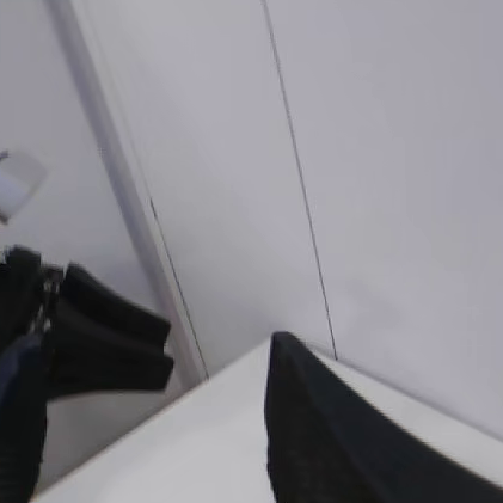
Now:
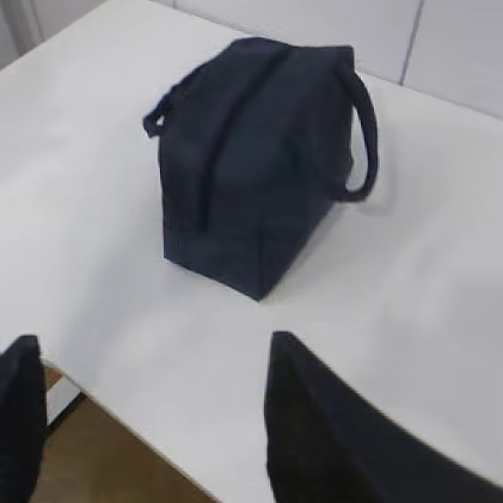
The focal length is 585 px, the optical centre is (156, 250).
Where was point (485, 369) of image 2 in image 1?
out of view
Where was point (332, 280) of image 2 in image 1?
out of view
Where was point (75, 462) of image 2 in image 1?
out of view
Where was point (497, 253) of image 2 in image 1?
out of view
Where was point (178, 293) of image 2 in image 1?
out of view
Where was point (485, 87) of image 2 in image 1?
out of view
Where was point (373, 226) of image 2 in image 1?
out of view
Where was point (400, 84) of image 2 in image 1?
out of view
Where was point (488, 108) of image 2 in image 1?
out of view
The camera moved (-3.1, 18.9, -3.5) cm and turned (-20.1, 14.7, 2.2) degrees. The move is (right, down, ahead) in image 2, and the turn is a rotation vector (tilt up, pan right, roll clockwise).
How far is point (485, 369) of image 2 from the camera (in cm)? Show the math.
Match in image 1: out of view, so can't triangulate
Depth ≈ 51.1 cm
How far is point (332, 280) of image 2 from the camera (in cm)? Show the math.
Match in image 1: out of view, so can't triangulate
Depth ≈ 59.5 cm
